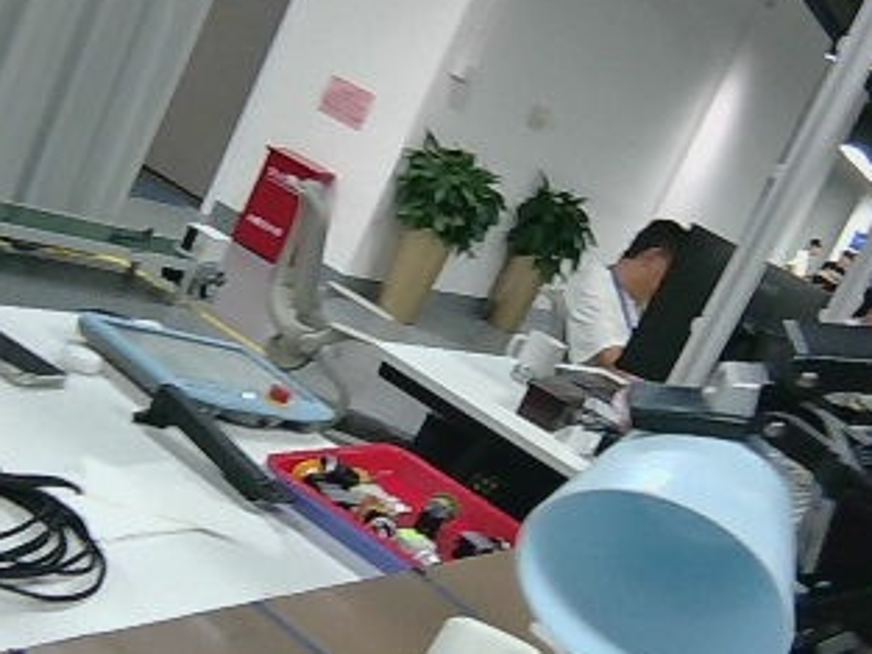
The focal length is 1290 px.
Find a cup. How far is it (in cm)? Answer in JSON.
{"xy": [658, 555], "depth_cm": 43.0}
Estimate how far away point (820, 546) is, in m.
0.430
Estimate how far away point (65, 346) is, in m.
1.523
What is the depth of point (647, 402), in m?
0.428
